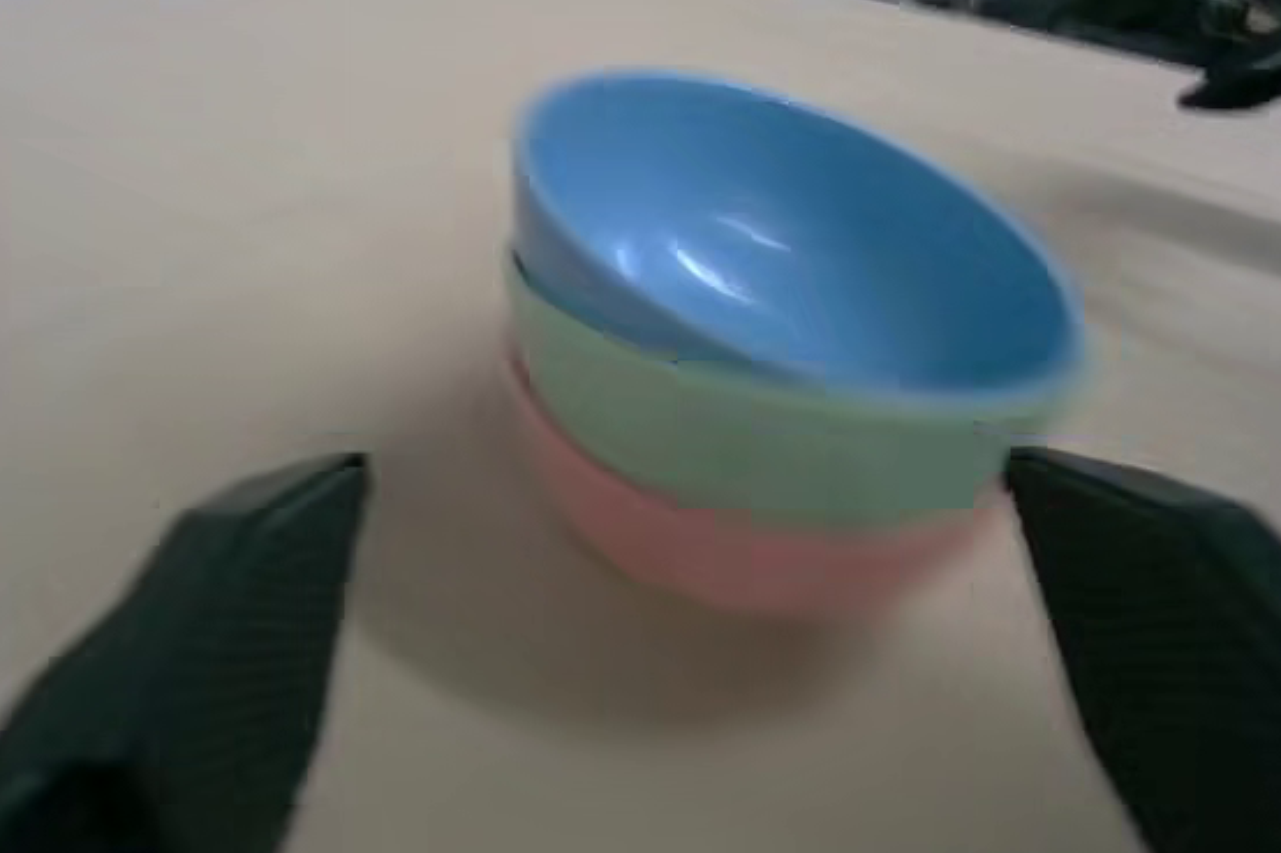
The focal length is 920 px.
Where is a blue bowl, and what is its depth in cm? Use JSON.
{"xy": [713, 223], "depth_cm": 24.3}
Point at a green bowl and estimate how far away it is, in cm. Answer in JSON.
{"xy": [720, 438], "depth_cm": 16.0}
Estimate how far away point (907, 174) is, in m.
0.240
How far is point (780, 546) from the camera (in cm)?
17.5
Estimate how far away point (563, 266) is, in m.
0.171
